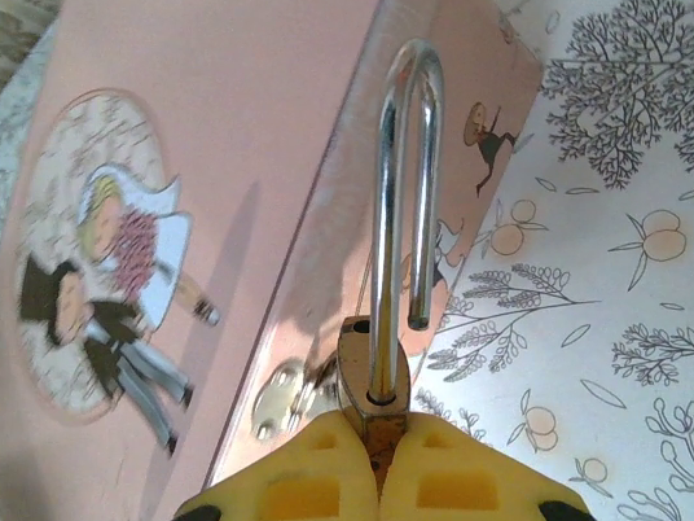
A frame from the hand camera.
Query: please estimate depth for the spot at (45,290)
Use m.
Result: approx. 0.197 m
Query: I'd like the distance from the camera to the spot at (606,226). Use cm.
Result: approx. 15.2 cm
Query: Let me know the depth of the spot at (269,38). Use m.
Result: approx. 0.128 m
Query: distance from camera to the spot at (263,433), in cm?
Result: approx. 12.9 cm
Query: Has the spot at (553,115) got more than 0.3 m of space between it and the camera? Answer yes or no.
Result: no
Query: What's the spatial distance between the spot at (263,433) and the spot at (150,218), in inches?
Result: approx. 2.9 in
